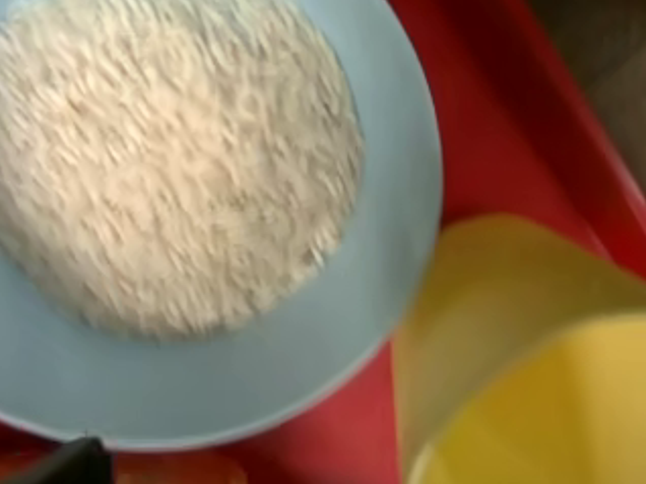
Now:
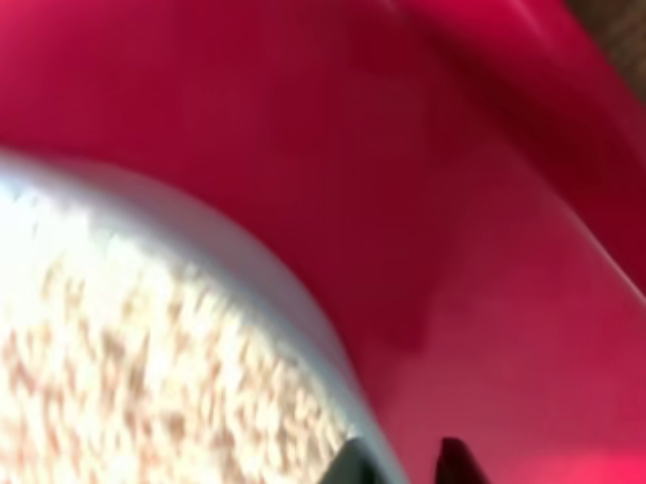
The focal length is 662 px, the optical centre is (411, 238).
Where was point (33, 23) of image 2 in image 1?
out of view
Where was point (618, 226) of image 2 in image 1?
[463, 10]
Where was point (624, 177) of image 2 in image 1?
out of view
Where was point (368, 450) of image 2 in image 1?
on the gripper
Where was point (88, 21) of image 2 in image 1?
out of view
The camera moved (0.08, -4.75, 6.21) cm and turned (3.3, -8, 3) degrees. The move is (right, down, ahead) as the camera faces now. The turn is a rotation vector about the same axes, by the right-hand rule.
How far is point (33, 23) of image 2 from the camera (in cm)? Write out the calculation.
Same point in image 1: out of view, so can't triangulate
Depth ≈ 9.5 cm
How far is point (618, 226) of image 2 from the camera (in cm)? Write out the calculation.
Same point in image 1: (463, 10)
Lens distortion: small
With the camera's turn undone = (463, 10) rotated by (-3.3, 8, -3) degrees = (545, 43)
Parallax in y = 43 - 226 = -183 px
Pixels from centre = 43 - 238 = -195 px
Depth = (focal length × move down - pixels from centre × move ahead) / parallax = (662 × (-4.75) - (-195) × 6.21) / (-183) = (-3144.5 - (-1210.95)) / (-183) = -1933.55 / (-183) = 10.6 cm
